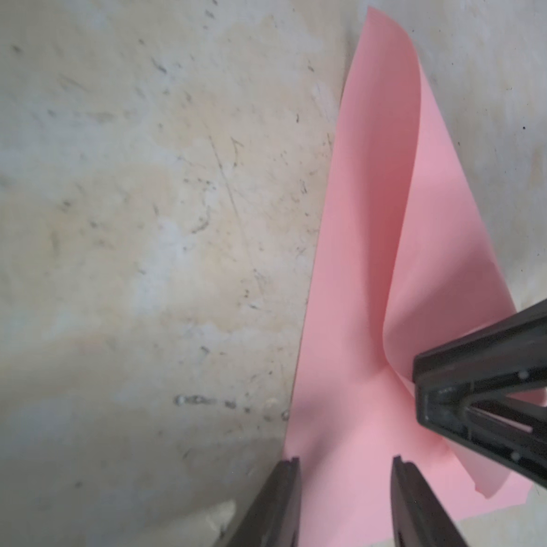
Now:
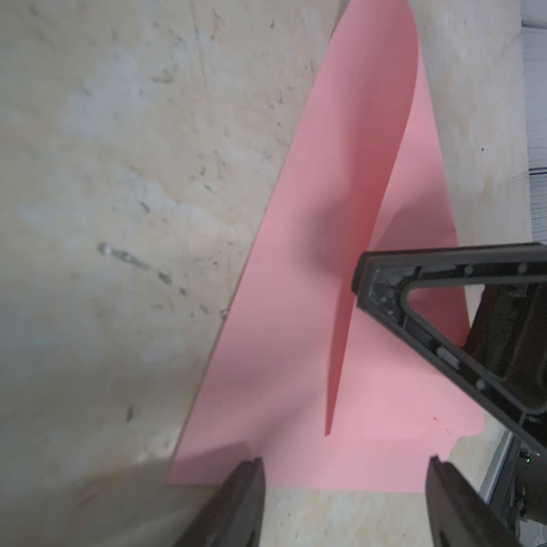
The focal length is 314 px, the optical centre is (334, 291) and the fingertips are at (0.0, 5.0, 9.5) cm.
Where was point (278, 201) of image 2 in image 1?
[316, 289]
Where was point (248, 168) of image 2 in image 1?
[285, 271]
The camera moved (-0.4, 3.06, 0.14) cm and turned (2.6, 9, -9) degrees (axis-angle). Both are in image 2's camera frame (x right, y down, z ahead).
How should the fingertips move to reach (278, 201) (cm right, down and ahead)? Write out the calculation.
Same point in image 1: (316, 289)
Lens distortion: small
Corrected for the turn = (316, 289) rotated by (-2.6, -9, 9) degrees = (265, 297)
Parallax in y = 297 - 201 = 96 px
Pixels from centre = 297 - 291 = 6 px
Depth = (focal length * move down - pixels from centre * move ahead) / parallax = (314 * 3.06 - 6 * 0.14) / 96 = (960.84 - 0.84) / 96 = 960 / 96 = 10.0 cm
Right of the camera ~ -1.8 cm
Down from the camera ~ -2.7 cm
Offset = (right, down, depth) - fingertips = (-1.8, -2.7, 10.0) - (0.0, 5.0, 9.5) = (-1.8, -7.7, 0.5) cm
Between the fingers? no
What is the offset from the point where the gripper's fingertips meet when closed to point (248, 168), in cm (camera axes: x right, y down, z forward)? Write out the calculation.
Same point in image 1: (285, 271)
Lens distortion: small
Corrected for the turn = (285, 271) rotated by (-2.6, -9, 9) degrees = (236, 273)
Parallax in y = 273 - 168 = 105 px
Pixels from centre = 273 - 291 = -18 px
Depth = (focal length * move down - pixels from centre * move ahead) / parallax = (314 * 3.06 - (-18) * 0.14) / 105 = (960.84 - (-2.52)) / 105 = 963.36 / 105 = 9.2 cm
Right of the camera ~ -2.5 cm
Down from the camera ~ -3.4 cm
Offset = (right, down, depth) - fingertips = (-2.5, -3.4, 9.2) - (0.0, 5.0, 9.5) = (-2.5, -8.4, -0.3) cm
Between the fingers? no
